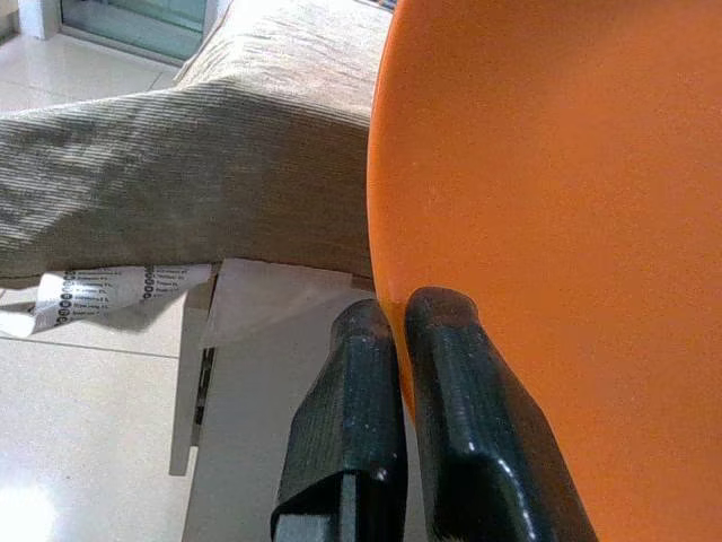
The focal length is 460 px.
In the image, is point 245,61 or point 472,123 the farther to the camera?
point 245,61

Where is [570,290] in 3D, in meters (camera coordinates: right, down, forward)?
(0.054, 0.006, 0.120)

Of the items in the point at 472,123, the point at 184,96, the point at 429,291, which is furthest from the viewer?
the point at 184,96

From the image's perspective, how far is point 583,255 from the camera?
12.3 centimetres

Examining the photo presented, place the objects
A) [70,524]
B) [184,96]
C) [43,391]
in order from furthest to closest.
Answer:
[43,391] > [70,524] > [184,96]

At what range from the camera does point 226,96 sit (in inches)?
7.44

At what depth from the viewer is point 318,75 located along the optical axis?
0.756 feet

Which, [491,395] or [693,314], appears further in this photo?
[693,314]

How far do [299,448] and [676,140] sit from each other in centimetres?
13.9

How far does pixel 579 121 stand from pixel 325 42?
203 mm

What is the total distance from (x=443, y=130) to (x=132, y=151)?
0.140 meters

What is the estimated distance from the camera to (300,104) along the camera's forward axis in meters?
0.198

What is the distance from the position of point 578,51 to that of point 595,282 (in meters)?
0.067

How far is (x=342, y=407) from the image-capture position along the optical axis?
6.3cm

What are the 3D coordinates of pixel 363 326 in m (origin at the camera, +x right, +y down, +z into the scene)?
(0.000, 0.010, 0.079)

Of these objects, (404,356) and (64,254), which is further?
(64,254)

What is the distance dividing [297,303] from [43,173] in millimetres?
138

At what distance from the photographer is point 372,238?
0.099 m

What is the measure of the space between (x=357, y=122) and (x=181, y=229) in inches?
3.75

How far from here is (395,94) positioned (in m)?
0.106

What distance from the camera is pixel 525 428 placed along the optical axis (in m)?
0.062

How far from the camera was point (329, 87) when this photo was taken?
0.223 m

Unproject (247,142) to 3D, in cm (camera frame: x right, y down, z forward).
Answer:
(-5.0, -5.5, 19.9)
